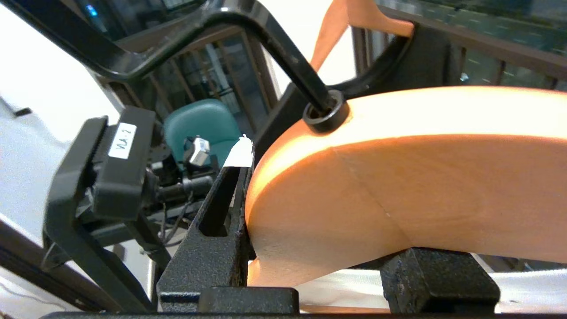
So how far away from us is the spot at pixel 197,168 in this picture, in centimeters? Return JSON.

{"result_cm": 57.4}

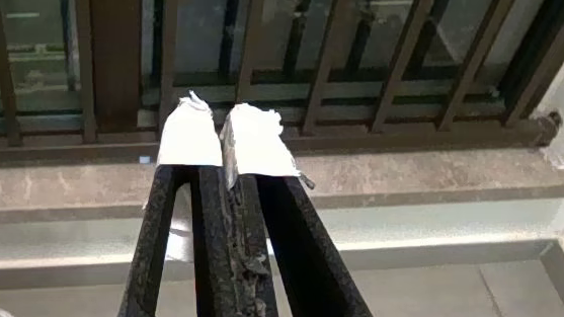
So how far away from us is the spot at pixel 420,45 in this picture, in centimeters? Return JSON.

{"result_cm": 114.7}

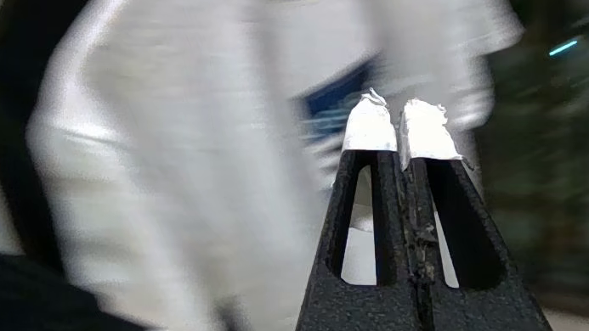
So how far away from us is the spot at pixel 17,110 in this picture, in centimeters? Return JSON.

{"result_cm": 42.3}

